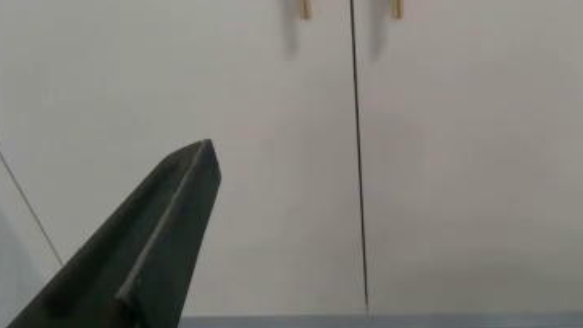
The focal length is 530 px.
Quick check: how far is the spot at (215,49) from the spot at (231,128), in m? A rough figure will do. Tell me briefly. 0.08 m
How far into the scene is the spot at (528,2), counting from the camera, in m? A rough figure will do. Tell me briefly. About 0.43 m from the camera.
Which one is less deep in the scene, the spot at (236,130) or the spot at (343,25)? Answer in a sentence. The spot at (343,25) is nearer the lens.
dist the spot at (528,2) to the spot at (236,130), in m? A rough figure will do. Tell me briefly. Just about 0.30 m.
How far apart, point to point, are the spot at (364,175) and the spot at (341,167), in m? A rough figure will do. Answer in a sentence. That's roughly 0.03 m.
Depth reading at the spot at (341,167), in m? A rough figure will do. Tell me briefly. About 0.56 m from the camera.
